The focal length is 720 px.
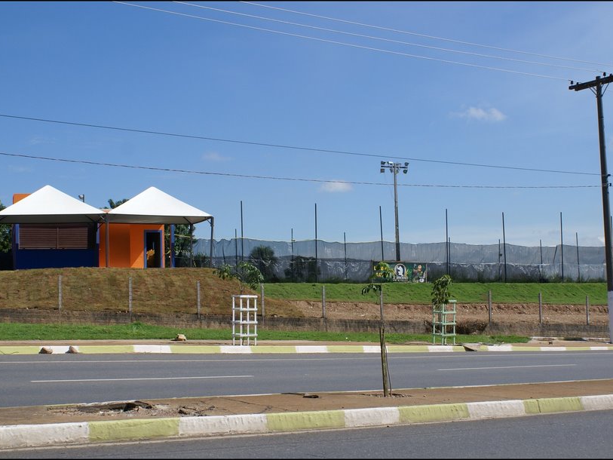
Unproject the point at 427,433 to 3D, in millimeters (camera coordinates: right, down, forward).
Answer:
(1310, 2206, 7788)

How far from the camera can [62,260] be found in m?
36.2

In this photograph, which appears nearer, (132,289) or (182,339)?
(182,339)

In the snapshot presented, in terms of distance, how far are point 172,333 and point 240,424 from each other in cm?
1603

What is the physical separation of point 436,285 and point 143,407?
18399 millimetres

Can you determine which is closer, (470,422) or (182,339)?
(470,422)

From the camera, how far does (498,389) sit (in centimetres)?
1122

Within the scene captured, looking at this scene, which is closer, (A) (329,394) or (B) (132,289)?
(A) (329,394)

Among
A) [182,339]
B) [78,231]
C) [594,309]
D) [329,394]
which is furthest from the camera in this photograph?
[594,309]

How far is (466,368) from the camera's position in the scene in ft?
52.9

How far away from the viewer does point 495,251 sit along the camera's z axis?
157 feet

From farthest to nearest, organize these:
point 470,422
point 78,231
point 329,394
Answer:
point 78,231 → point 329,394 → point 470,422

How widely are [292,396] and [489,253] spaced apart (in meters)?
39.8

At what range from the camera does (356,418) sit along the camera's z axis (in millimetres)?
8194

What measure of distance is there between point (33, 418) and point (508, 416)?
5688 mm

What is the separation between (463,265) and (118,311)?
25420 millimetres

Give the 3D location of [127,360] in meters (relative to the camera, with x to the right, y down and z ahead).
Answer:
(-3.84, 2.80, 15.48)

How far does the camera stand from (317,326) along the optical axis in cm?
2822

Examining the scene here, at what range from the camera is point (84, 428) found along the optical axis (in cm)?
695

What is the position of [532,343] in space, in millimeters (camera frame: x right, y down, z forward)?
(8897, 4465, 28145)

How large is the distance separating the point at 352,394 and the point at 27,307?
20.2 m

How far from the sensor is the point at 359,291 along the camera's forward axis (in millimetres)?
40294

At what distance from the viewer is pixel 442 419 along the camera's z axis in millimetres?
8719
